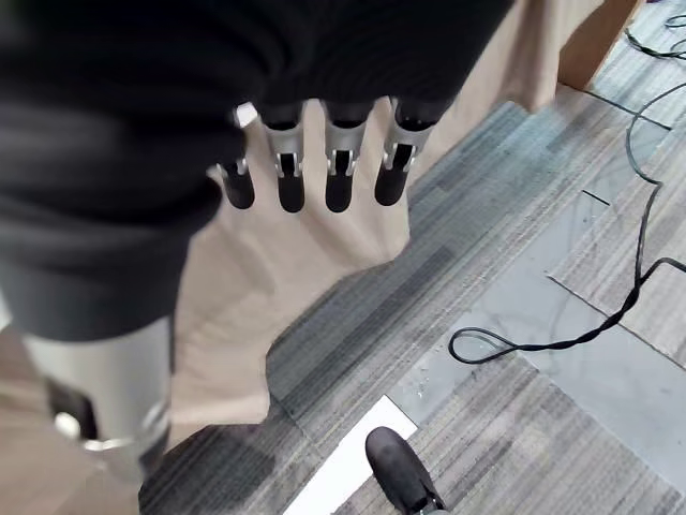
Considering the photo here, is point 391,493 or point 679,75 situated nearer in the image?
point 391,493

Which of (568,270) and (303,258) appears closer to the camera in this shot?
(303,258)

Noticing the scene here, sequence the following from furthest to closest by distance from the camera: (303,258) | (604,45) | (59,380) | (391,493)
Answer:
(604,45), (391,493), (303,258), (59,380)

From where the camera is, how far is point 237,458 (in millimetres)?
556

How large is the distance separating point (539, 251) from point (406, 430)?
1.313ft

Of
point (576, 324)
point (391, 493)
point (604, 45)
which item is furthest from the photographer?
point (604, 45)

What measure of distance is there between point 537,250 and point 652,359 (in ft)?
0.772

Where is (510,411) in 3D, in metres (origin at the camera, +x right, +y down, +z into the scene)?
(0.269, 0.207, 0.518)

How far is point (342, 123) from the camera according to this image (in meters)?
0.129

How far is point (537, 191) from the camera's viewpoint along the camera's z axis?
2.206 ft

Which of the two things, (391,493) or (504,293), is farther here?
(504,293)

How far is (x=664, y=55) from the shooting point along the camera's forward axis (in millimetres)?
772

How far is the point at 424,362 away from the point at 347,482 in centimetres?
22.3

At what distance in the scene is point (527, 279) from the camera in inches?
23.59

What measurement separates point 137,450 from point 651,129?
995 millimetres

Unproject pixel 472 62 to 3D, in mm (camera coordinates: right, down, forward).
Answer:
(30, -47, 74)

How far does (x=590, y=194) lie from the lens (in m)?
0.651

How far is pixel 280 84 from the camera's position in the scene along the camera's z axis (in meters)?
0.068

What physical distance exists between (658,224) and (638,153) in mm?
169

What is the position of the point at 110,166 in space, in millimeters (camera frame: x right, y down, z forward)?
(-31, -15, 46)

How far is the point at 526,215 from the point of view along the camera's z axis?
25.74 inches

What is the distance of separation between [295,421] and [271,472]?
8.3 cm

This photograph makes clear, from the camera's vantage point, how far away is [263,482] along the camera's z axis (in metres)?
0.536
